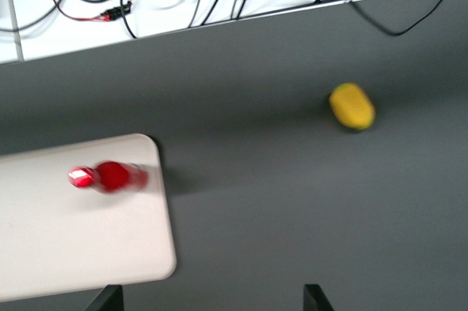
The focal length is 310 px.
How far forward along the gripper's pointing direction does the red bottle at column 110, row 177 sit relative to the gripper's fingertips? About 0.277m
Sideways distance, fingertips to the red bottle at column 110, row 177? Left: 0.159m
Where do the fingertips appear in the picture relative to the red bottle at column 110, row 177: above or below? Below
